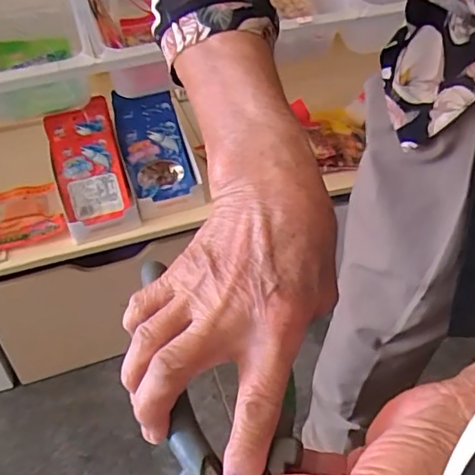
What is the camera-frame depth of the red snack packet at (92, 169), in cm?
98.7
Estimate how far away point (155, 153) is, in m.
1.031
